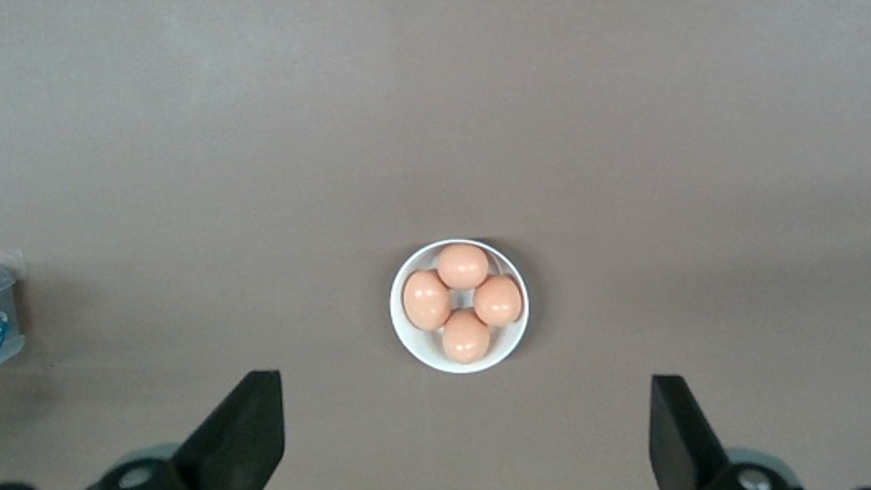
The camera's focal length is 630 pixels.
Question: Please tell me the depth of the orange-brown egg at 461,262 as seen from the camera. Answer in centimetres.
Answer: 52.6 centimetres

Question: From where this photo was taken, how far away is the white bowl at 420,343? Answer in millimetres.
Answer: 550 millimetres

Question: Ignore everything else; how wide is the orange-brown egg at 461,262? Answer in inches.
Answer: 1.6 inches

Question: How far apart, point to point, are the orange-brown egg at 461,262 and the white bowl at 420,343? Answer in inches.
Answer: 3.4 inches

